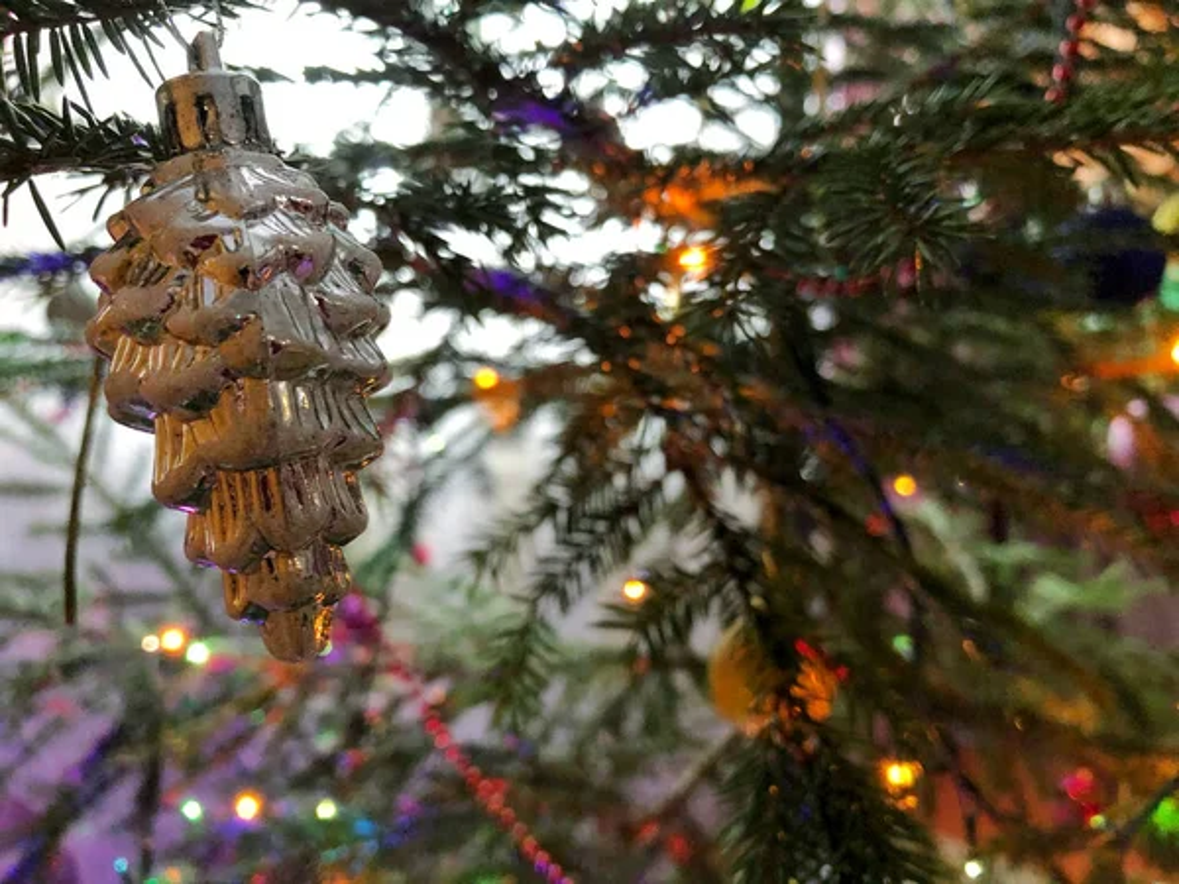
longest dimension the pine cone ornament at pixel 246,352 Answer: 8.8 cm
distance camera the pine cone ornament at pixel 246,352 Answer: 18.6 cm
The pine cone ornament at pixel 246,352 and the ornament cap at pixel 211,107: distance? Answer: 4.0 cm
Determine whether the pine cone ornament at pixel 246,352 is narrower than 10 cm. Write 1 for yes and 0 for no. Answer: 1
Set the gripper width for the ornament cap: how wide is it? Answer: 1.5 cm
